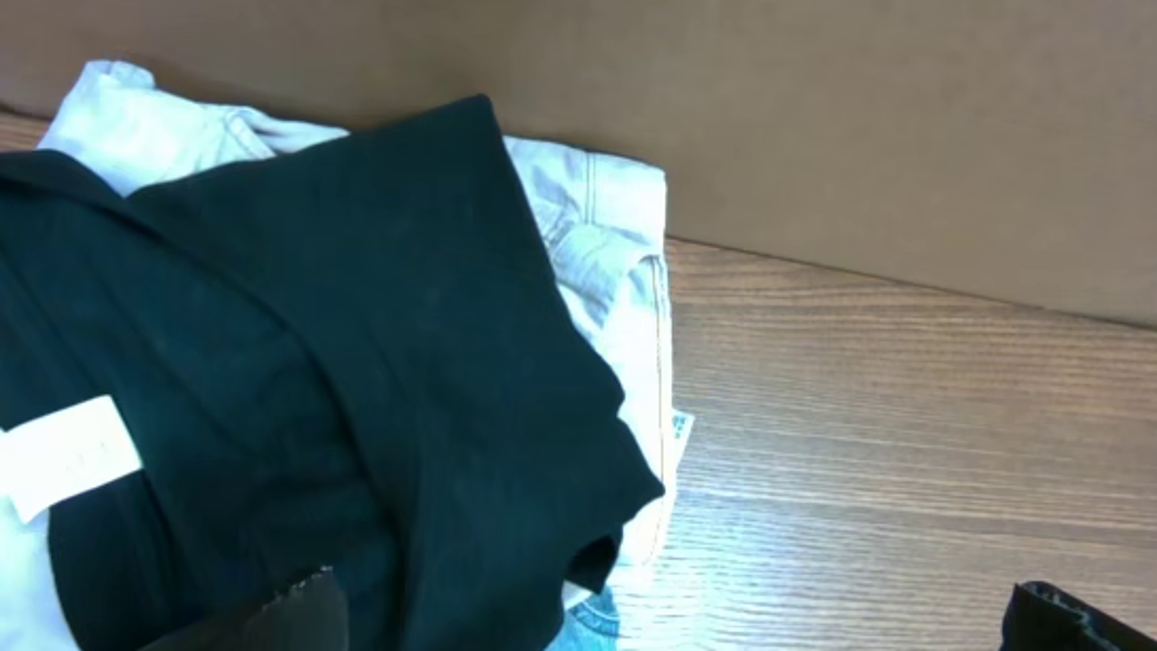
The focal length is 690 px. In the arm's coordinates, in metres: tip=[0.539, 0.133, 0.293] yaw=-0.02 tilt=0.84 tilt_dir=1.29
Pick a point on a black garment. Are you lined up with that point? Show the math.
Black garment: pixel (301, 304)
Where the gripper would land, going straight down: (546, 608)
Gap right in the picture ≈ -0.092 m
Gap up in the picture ≈ 0.097 m
Picture right, in the arm's axes = (cos(yaw), sin(yaw)) = (cos(-0.02), sin(-0.02)) = (1.000, -0.020)
Picture up, in the arm's axes = (-sin(yaw), cos(yaw)) = (0.020, 1.000)
Move = gap right × picture right + gap up × picture up = -0.092 × (1.000, -0.020) + 0.097 × (0.020, 1.000) = (-0.090, 0.099) m
New position = tip + move = (0.539, 0.133) + (-0.090, 0.099) = (0.449, 0.232) m
Distance to move = √((-0.090)² + 0.099²) = 0.134 m
Lined up (within 0.02 m)? 0.134 ≥ 0.02, so no
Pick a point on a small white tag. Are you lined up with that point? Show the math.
Small white tag: pixel (70, 452)
Where the gripper would land, going straight down: (546, 608)
Gap right in the picture ≈ -0.151 m
Gap up in the picture ≈ 0.043 m
Picture right, in the arm's axes = (cos(yaw), sin(yaw)) = (cos(-0.02), sin(-0.02)) = (1.000, -0.020)
Picture up, in the arm's axes = (-sin(yaw), cos(yaw)) = (0.020, 1.000)
Move = gap right × picture right + gap up × picture up = -0.151 × (1.000, -0.020) + 0.043 × (0.020, 1.000) = (-0.150, 0.046) m
New position = tip + move = (0.539, 0.133) + (-0.150, 0.046) = (0.389, 0.179) m
Distance to move = √((-0.150)² + 0.046²) = 0.157 m
Lined up (within 0.02 m)? 0.157 ≥ 0.02, so no
